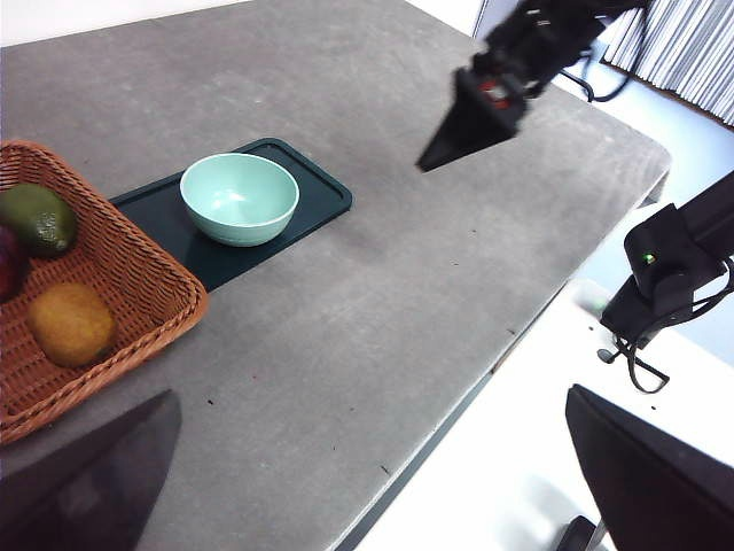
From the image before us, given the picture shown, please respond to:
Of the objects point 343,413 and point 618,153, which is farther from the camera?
point 618,153

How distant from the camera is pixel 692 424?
1.739ft

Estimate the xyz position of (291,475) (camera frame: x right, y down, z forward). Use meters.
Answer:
(-0.067, 0.160, 0.419)

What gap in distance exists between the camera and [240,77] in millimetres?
815

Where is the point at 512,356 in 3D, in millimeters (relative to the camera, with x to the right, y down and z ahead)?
(144, 85, 550)

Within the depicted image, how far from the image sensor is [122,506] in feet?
0.324

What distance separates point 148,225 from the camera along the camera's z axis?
0.567 m

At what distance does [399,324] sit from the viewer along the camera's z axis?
54.6 cm

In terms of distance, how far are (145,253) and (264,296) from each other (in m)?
0.122

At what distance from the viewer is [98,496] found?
92 millimetres

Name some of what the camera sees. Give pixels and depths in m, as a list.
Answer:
- yellowish fruit [72, 325]: 0.408 m
- desk [379, 311]: 0.552 m
- green fruit [37, 219]: 0.464 m

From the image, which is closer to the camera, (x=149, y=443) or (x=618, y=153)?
(x=149, y=443)

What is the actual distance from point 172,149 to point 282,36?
0.391 m

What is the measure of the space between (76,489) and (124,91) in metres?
0.764

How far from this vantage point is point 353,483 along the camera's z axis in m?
0.425

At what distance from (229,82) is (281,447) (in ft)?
1.934

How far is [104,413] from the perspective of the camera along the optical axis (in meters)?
0.422

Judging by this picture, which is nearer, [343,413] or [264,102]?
[343,413]
